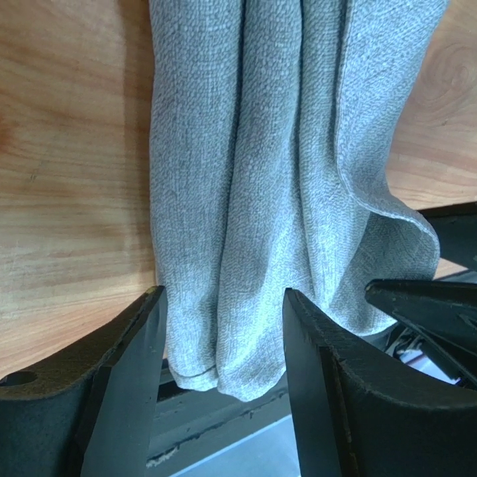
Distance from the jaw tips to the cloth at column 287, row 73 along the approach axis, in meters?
0.02 meters from the fingertips.
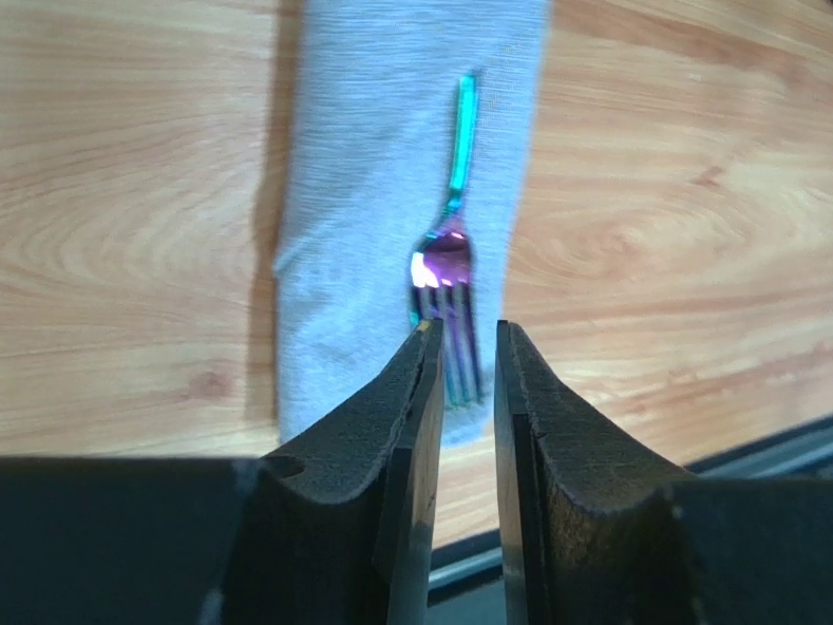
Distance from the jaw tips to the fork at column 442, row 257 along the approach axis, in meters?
0.08 meters from the fingertips.
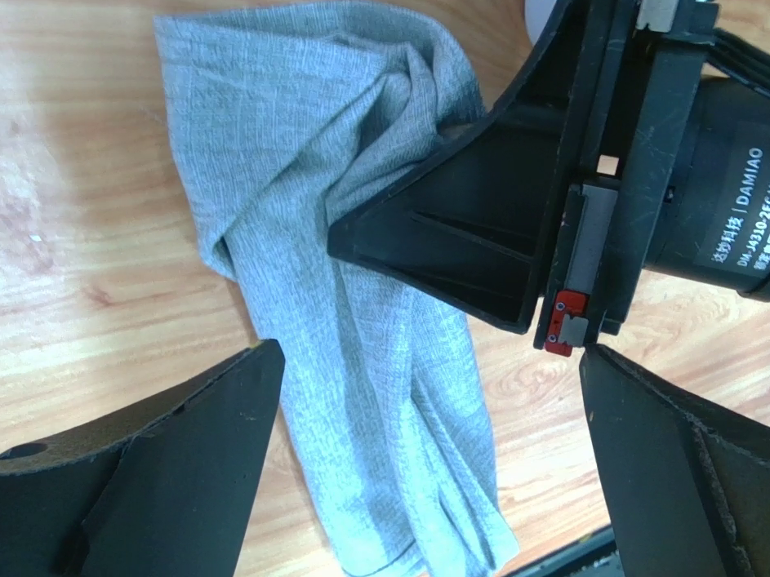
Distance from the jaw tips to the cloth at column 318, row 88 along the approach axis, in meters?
0.08 meters from the fingertips.
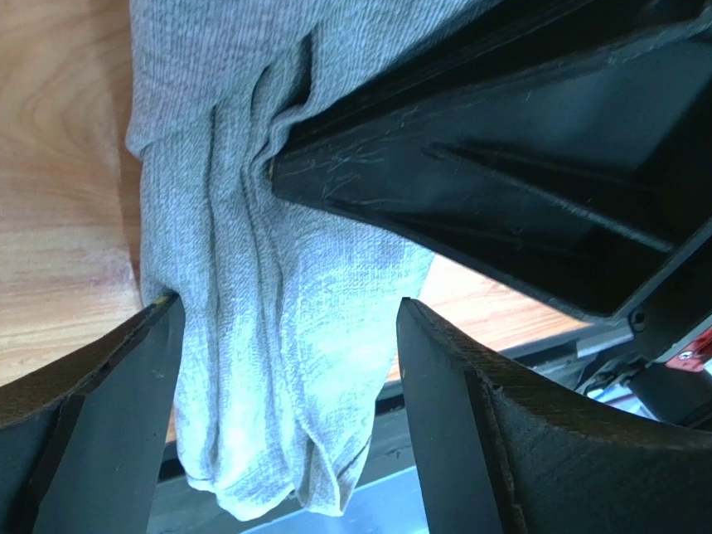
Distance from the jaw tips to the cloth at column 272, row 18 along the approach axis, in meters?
0.01 meters from the fingertips.
